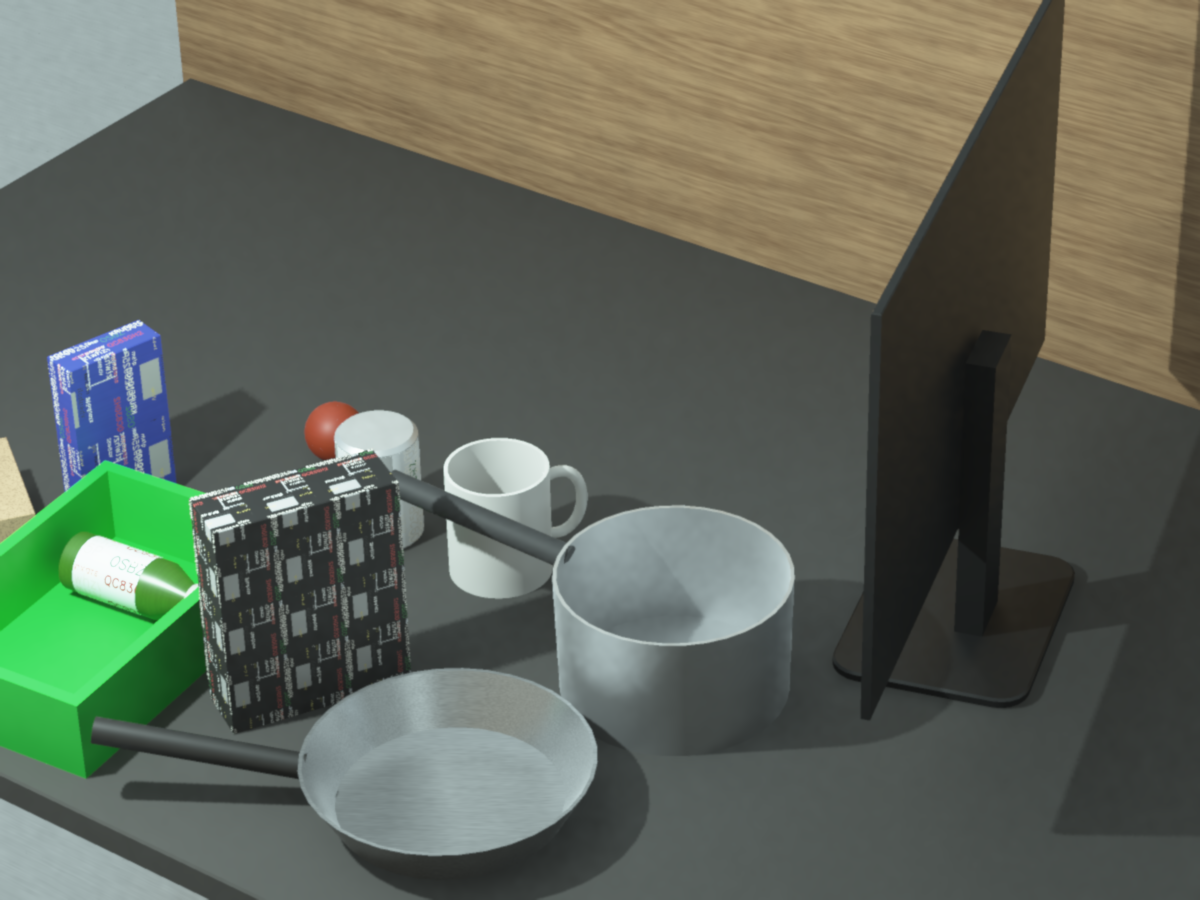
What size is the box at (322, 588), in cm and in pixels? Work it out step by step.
Physical span ≈ 17.0 cm
Endpoints: (200, 602), (404, 580)
Span in pixels = √((404 - 200)² + (602 - 580)²) = 205 px
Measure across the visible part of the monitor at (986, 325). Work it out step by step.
Physical span ≈ 54.5 cm
Endpoints: (944, 697), (1018, 44)
Span in pixels = √((1018 - 944)² + (697 - 44)²) = 657 px
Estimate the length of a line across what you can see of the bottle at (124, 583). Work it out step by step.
Physical span ≈ 5.3 cm
Endpoints: (117, 606), (137, 549)
Span in pixels = √((137 - 117)² + (606 - 549)²) = 60 px
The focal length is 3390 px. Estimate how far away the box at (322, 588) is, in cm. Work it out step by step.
Distance from the camera = focal length × physical span / span in pixels = 3390 × 17.0 / 205 = 281.1 cm
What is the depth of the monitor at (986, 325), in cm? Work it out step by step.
Distance from the camera = focal length × physical span / span in pixels = 3390 × 54.5 / 657 = 281.2 cm
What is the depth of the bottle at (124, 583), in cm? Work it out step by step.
Distance from the camera = focal length × physical span / span in pixels = 3390 × 5.3 / 60 = 299.4 cm
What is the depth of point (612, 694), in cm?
276.5
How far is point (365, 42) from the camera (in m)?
3.635
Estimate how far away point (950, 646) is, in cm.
288.4
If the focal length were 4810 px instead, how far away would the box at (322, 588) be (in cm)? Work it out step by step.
Distance from the camera = focal length × physical span / span in pixels = 4810 × 17.0 / 205 = 398.9 cm
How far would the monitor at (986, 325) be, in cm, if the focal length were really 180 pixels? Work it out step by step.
Distance from the camera = focal length × physical span / span in pixels = 180 × 54.5 / 657 = 14.9 cm
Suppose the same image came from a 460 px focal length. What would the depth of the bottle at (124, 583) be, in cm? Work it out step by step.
Distance from the camera = focal length × physical span / span in pixels = 460 × 5.3 / 60 = 40.6 cm
